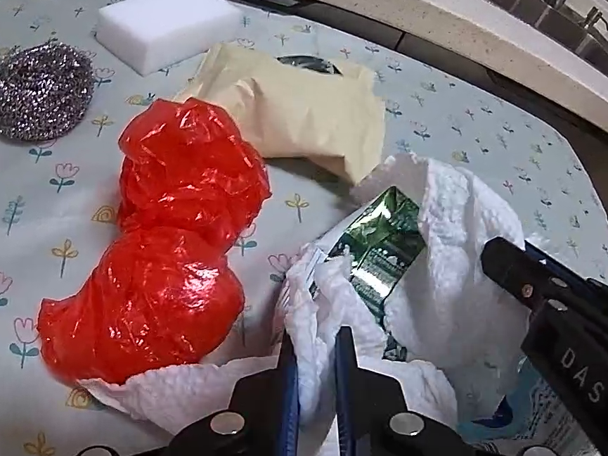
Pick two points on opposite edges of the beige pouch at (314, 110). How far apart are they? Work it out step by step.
Actual span ≈ 13.7 cm
Endpoints: (195, 74), (385, 133)
Span in the image = √((385 - 195)² + (133 - 74)²) = 199 px
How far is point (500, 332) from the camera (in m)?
0.175
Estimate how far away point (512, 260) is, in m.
0.167
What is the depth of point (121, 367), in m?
0.138
